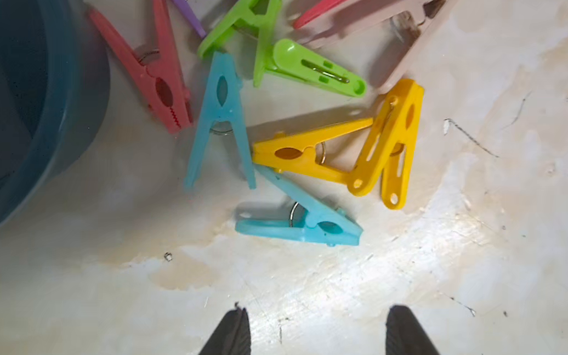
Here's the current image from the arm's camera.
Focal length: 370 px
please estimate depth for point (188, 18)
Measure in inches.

Close to 5.8 in.

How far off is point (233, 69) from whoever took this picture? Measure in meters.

0.151 m.

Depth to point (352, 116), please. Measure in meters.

Point (352, 116) sits about 0.171 m away.

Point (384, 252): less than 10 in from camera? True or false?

true

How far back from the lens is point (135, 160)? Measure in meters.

0.164 m.

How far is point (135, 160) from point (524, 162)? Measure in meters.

roughly 0.191 m

